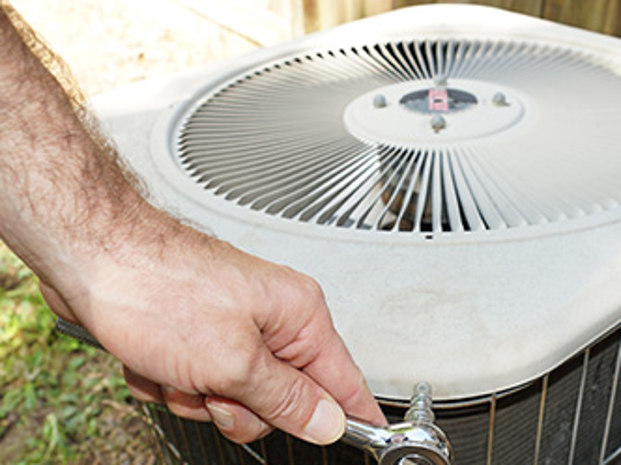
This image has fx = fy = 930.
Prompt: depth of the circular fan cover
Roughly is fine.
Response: ~77cm

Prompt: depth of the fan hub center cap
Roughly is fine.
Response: ~80cm

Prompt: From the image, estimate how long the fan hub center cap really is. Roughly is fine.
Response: ~16cm

